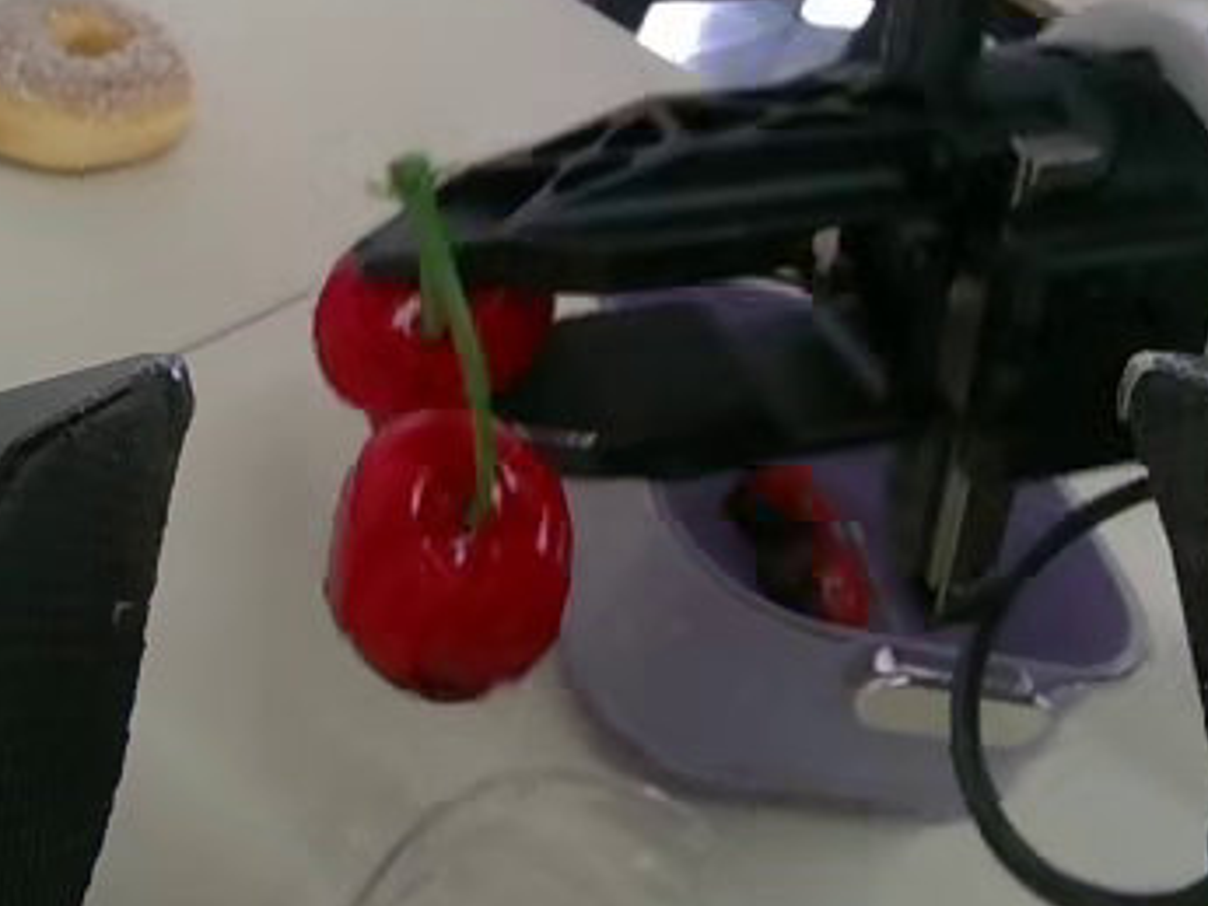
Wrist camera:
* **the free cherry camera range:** 14 cm.
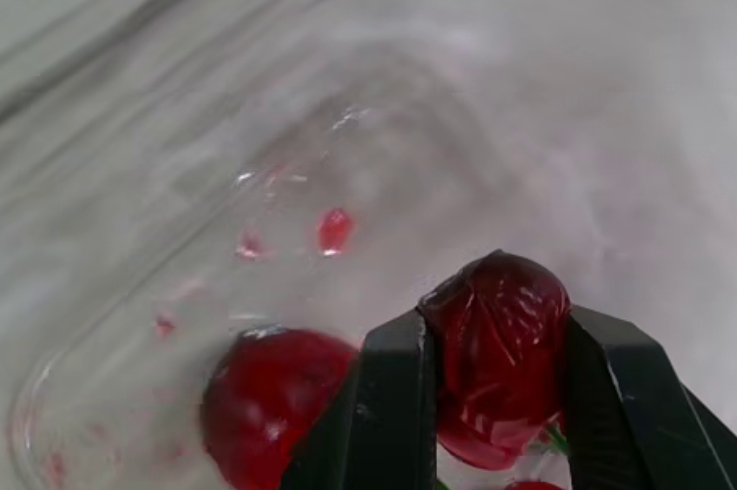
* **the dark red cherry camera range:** 9 cm.
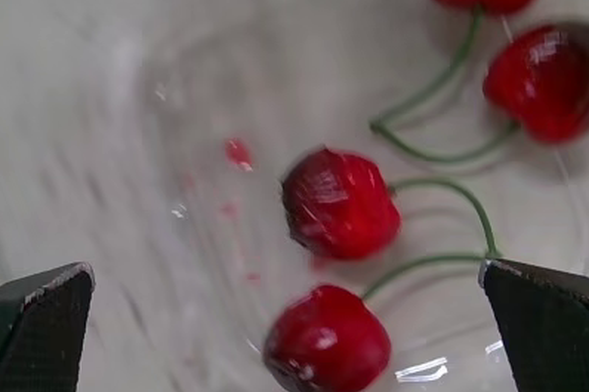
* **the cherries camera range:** 15 cm.
